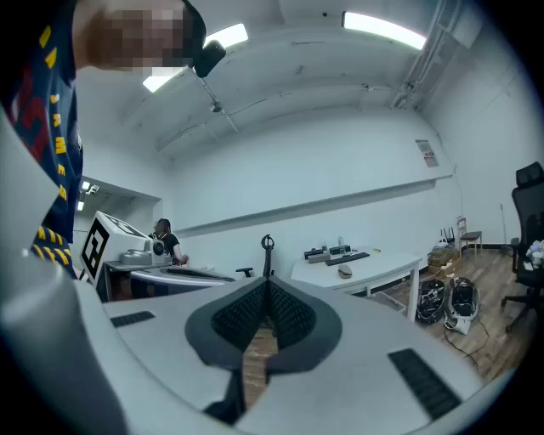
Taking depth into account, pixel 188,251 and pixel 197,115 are 2.42 metres apart.
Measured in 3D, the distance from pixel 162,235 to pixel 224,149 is 1.67 metres.
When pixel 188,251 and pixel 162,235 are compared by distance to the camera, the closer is pixel 162,235.
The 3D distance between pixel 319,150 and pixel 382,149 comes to 1.04 metres.
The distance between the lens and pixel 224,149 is 2.02 metres.
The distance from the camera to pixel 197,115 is 1.67 metres.
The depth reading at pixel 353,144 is 1.59 metres.
